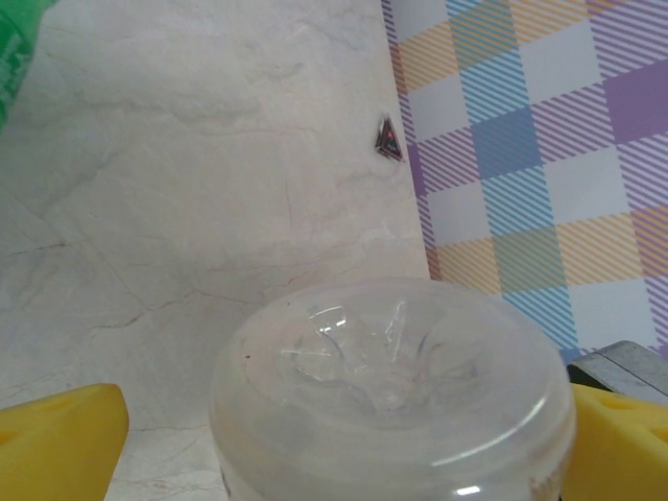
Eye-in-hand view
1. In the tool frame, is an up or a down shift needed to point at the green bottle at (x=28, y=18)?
Up
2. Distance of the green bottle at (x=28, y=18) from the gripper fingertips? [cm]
Approximately 19.5 centimeters
